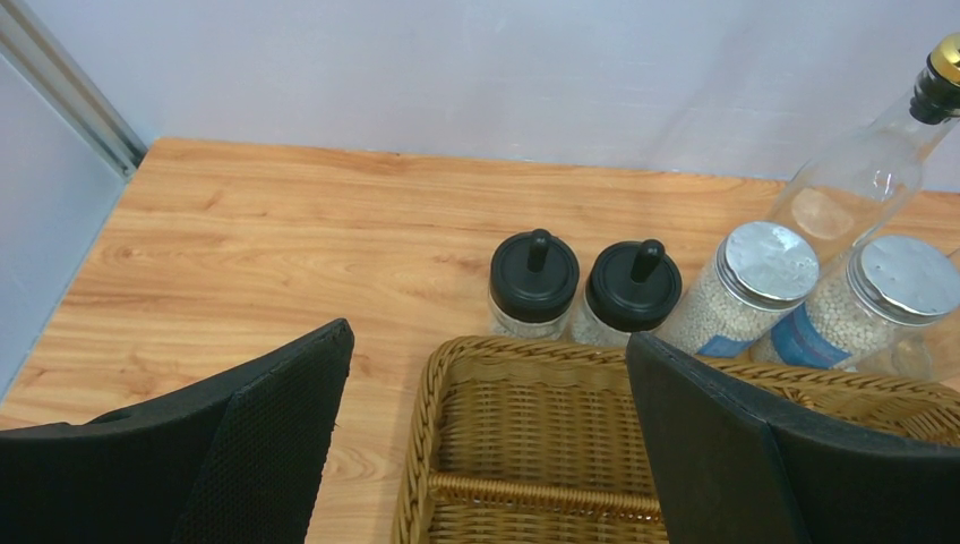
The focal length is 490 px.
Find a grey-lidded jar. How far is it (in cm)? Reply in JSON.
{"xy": [888, 294], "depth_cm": 28.3}
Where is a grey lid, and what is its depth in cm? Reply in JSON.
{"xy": [768, 255], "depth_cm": 29.5}
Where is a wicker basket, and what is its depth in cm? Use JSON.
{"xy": [528, 467], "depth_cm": 36.9}
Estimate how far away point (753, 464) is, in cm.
8.1
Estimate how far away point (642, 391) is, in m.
0.135
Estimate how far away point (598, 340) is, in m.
0.359
